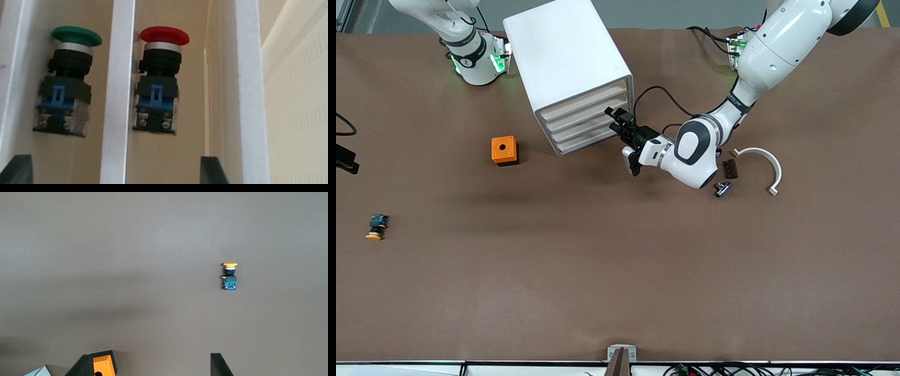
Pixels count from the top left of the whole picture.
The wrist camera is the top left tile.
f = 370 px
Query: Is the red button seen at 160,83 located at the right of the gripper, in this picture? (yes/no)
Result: yes
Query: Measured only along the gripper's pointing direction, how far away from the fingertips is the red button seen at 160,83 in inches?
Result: 4.0 inches
